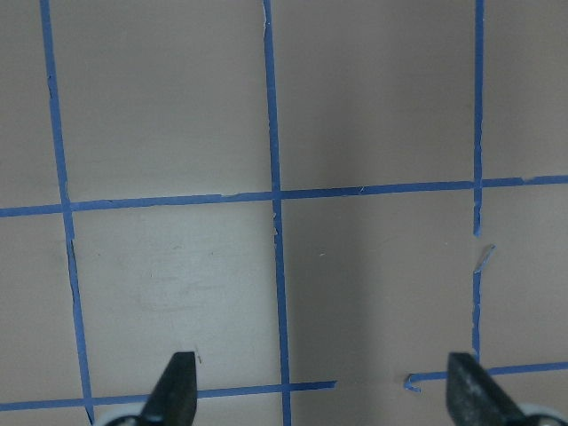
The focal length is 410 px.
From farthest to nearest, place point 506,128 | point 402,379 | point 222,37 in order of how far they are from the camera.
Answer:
point 402,379 → point 506,128 → point 222,37

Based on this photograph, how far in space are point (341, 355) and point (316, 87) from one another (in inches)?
12.80

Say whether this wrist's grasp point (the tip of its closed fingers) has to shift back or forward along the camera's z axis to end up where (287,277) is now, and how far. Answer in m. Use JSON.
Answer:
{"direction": "forward", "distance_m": 0.334}

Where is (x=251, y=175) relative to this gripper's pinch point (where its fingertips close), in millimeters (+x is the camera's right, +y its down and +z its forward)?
(-54, -102, 317)

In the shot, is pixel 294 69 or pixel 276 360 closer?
pixel 294 69

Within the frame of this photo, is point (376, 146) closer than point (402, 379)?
Yes

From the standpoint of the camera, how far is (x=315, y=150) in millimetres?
478

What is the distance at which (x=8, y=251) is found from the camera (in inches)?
18.66

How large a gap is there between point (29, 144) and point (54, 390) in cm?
29.5

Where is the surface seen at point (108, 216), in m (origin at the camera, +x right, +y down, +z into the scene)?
(-0.207, 0.004, 0.475)

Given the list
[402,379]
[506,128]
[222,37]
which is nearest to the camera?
[222,37]

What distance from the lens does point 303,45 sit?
1.519 ft

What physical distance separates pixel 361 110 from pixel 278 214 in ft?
0.51

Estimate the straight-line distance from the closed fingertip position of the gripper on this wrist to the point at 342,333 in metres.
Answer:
0.36

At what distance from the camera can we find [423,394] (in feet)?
1.71

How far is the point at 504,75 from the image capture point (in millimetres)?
479

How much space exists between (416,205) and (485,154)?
10.1cm

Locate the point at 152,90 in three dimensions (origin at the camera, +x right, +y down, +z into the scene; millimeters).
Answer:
(-152, -137, 460)

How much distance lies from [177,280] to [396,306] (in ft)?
0.88

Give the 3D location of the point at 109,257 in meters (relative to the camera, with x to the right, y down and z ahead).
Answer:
(-0.209, 0.053, 0.481)

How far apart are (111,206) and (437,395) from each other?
1.524 ft

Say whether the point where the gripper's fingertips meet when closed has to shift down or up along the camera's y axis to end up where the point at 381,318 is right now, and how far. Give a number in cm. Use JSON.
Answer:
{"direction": "down", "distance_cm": 7.2}

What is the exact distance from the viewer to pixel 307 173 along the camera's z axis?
48.1 cm

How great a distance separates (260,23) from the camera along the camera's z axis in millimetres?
457

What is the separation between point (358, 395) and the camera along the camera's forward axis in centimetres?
51.8

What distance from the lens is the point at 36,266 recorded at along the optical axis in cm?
47.8

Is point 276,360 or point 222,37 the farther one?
point 276,360
